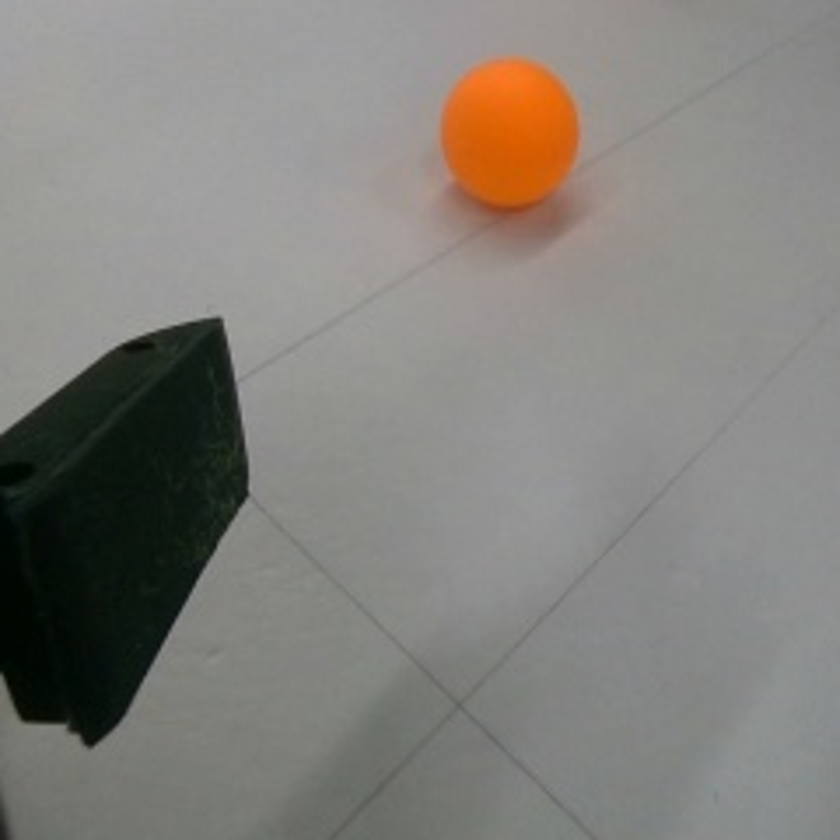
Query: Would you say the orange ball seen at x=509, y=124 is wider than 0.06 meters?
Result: Nope.
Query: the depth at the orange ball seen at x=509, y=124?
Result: 20.3 centimeters.
